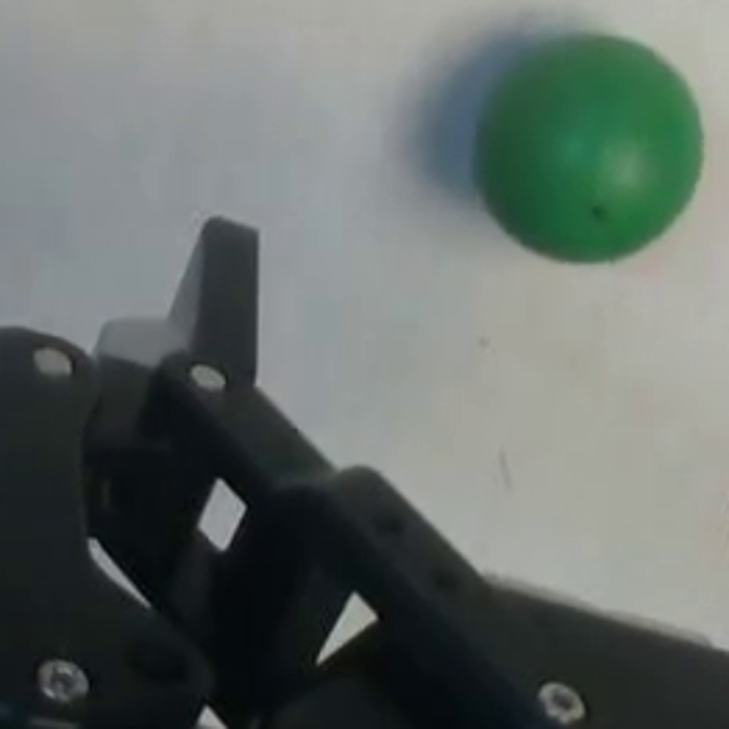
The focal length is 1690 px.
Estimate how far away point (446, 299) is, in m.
0.379
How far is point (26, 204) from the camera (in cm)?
36.1
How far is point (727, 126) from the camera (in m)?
0.356
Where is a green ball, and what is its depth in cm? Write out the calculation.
Position in the image: (591, 146)
Opposite edges: (477, 148), (702, 148)
Size in pixels = 702 - 477 = 225 px
Actual size ≈ 4.3 cm
Distance from the camera = focal length · actual size / size in pixels = 1690 · 4.3 / 225 = 32.3 cm
